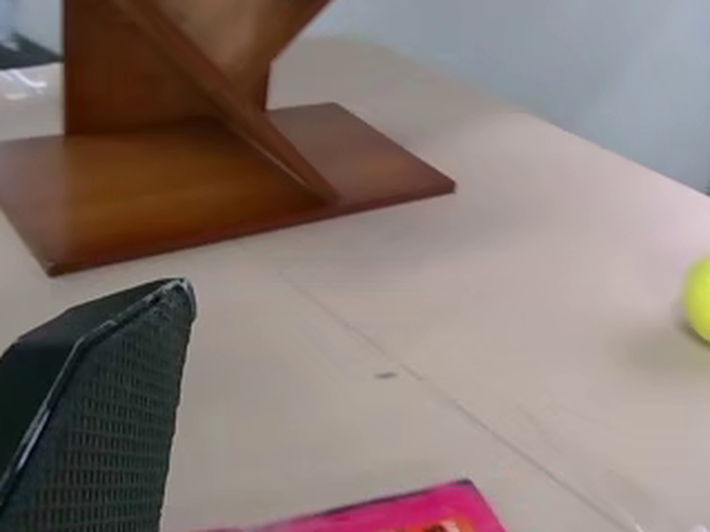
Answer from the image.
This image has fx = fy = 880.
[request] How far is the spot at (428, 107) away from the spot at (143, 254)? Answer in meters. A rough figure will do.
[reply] 0.36 m.
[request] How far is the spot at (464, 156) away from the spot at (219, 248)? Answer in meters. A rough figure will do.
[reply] 0.25 m.
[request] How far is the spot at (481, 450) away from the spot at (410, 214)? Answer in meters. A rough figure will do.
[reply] 0.22 m.
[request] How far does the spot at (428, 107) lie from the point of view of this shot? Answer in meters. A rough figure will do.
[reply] 0.77 m.
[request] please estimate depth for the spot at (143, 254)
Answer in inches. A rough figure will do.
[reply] 19 in.
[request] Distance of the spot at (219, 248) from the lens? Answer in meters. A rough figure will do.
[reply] 0.51 m.
